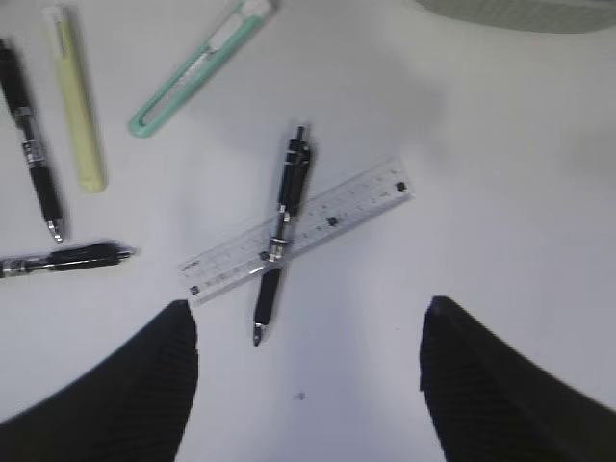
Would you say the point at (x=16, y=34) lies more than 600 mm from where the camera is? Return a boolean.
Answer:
False
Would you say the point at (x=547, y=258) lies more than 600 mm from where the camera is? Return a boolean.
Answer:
False
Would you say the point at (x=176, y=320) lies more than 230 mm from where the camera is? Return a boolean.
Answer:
False
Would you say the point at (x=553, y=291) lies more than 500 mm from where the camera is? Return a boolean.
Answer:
False
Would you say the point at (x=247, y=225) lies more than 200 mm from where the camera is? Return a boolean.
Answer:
True
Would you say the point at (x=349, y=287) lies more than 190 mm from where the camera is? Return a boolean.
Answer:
True
